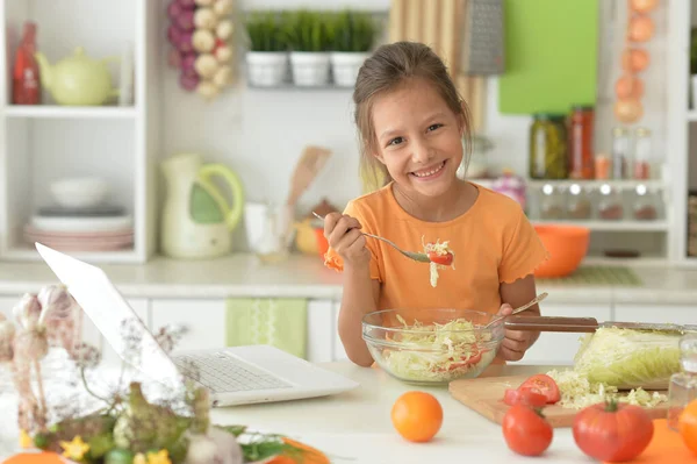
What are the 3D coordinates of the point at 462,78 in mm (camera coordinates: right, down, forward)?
(359, -481, 3271)

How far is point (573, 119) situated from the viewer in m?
3.22

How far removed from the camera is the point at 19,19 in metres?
3.23

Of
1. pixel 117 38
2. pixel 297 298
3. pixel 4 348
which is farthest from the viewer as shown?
pixel 117 38

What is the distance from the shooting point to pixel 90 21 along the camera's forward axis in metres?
3.36

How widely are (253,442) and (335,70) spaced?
87.2 inches

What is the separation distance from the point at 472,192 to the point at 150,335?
0.99 m

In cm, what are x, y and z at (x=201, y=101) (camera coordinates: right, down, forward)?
(-48, -42, 339)

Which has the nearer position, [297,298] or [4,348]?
[4,348]

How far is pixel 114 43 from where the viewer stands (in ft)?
11.1

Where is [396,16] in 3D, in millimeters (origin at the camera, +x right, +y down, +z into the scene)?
(149, -662, 3215)

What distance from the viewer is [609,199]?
125 inches

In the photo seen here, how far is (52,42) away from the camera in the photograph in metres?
3.36

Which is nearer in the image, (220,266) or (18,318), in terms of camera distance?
(18,318)

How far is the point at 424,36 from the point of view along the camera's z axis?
10.6 feet

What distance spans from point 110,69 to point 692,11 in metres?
1.85

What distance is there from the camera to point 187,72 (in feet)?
10.8

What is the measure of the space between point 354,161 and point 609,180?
2.64 ft

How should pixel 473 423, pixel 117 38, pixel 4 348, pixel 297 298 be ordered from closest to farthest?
pixel 4 348, pixel 473 423, pixel 297 298, pixel 117 38

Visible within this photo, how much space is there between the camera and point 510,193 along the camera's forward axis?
3094 mm

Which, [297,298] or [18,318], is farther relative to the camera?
[297,298]

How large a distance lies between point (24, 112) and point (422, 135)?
1661 millimetres

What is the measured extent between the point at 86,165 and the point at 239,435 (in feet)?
7.99
